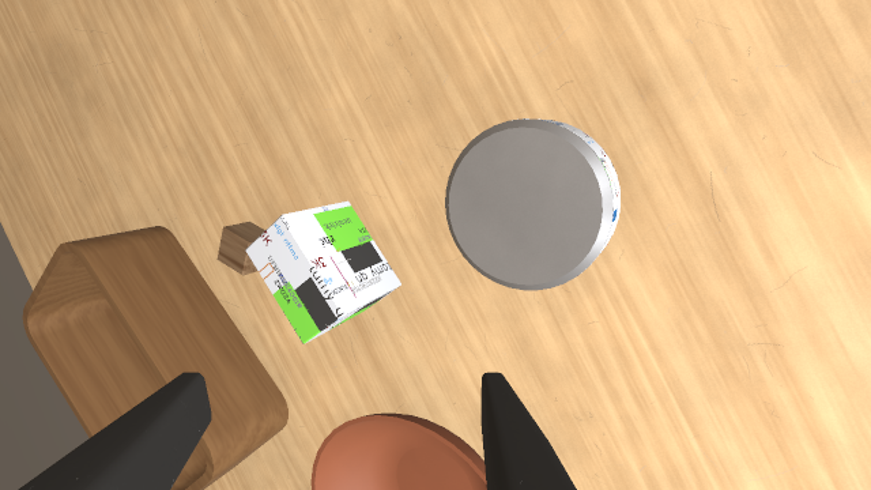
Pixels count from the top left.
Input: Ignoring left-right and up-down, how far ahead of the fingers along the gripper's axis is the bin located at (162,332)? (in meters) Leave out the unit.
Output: 0.212
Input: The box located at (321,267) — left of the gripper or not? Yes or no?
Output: yes
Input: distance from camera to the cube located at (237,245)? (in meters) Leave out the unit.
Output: 0.356
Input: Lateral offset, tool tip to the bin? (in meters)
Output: 0.175 to the left
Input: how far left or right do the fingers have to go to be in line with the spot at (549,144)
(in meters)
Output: 0.072 to the right
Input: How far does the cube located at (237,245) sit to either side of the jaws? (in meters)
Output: 0.119 to the left
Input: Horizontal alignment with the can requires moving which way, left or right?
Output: right
